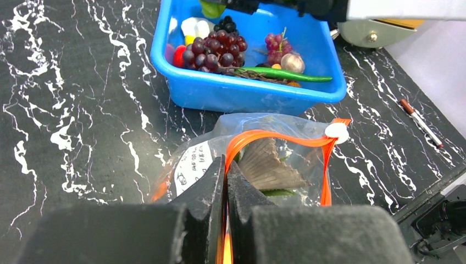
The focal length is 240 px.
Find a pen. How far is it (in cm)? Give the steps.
Position in the image: (403, 102)
Endpoints: (401, 100), (441, 147)
Size in the image = √((441 - 401)² + (147 - 100)²) = 62 px
Physical size ≈ 14.2 cm
Depth = focal length · physical size / size in the image = 240 · 14.2 / 62 = 55.0 cm
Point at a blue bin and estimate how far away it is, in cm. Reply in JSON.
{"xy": [203, 91], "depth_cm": 36.8}
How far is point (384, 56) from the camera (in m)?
0.681
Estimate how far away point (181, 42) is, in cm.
49.4
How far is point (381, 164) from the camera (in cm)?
49.9
